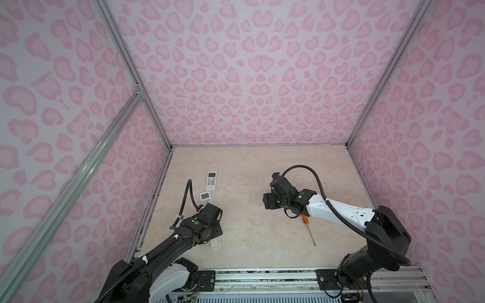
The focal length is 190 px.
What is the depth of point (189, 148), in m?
1.225
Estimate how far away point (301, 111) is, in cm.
108.8
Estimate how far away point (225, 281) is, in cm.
75.8
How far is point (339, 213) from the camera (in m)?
0.504
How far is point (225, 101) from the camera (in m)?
1.027
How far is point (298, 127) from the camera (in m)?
1.172
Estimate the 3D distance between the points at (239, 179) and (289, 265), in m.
0.485
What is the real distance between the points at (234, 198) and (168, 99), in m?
0.635
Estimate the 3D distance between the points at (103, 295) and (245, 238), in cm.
56.5
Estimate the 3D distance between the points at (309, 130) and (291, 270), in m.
0.791
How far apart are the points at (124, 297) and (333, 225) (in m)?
0.827
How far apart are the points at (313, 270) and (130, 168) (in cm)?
93.3
